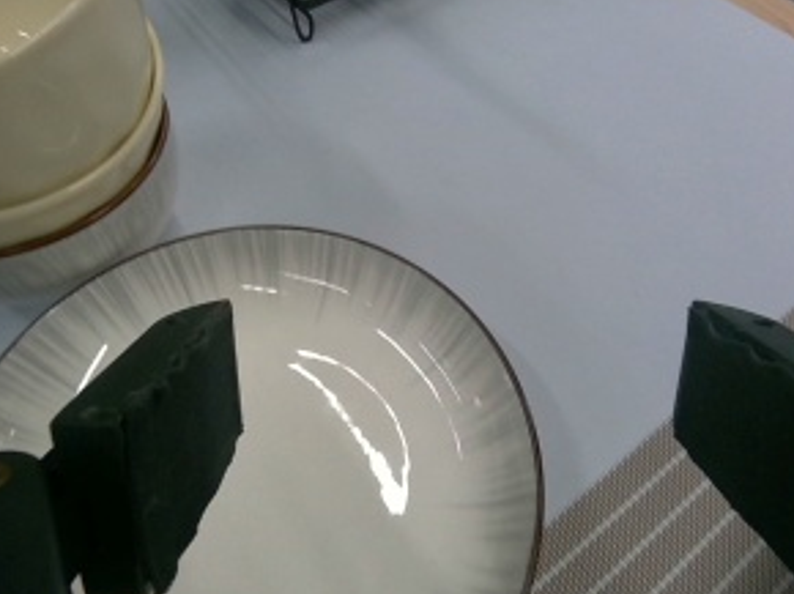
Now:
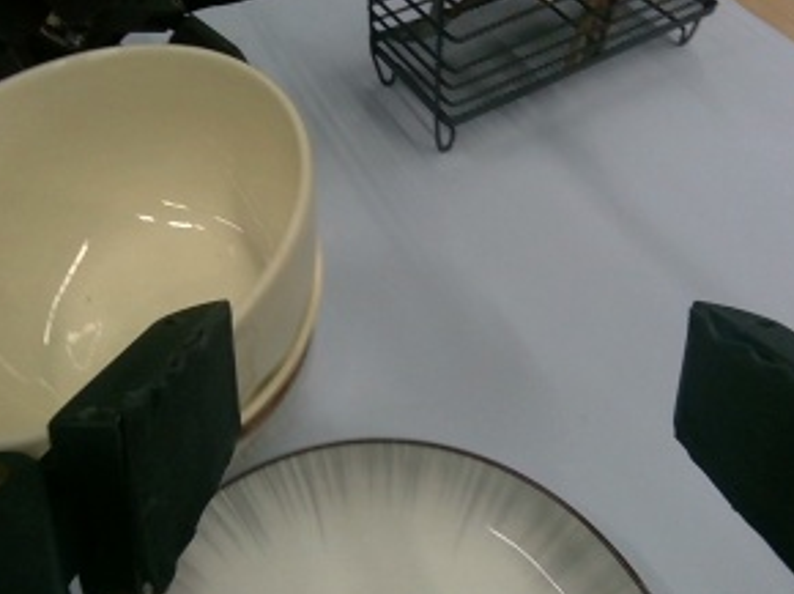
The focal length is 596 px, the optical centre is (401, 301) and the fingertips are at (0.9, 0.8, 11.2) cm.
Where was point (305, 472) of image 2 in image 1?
[173, 258]
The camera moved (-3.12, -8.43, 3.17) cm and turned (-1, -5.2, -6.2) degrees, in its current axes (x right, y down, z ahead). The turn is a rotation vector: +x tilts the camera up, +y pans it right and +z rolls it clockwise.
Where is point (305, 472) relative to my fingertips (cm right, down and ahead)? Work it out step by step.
In image 1: (173, 258)
Lens distortion: small
Corrected for the turn = (173, 258) rotated by (1, 5.2, 6.2) degrees = (239, 228)
Shift in y = 228 - 472 = -244 px
Pixels from centre = 228 - 301 = -73 px
Depth = (focal length * move down - pixels from centre * move ahead) / shift = (596 * (-8.43) - (-73) * 3.17) / (-244) = (-5024.28 - (-231.41)) / (-244) = -4792.87 / (-244) = 19.6 cm
Right of the camera = (x - centre x) * depth / focal length = (305 - 401) * 19.6 / 596 = -3.2 cm
Down from the camera = (y - centre y) * depth / focal length = (472 - 301) * 19.6 / 596 = 5.6 cm
From the fingertips = (right, down, depth) - fingertips = (-3.2, 5.6, 19.6) - (0.9, 0.8, 11.2) = (-4.1, 4.8, 8.4) cm
Would the fingertips close on that exact spot? no
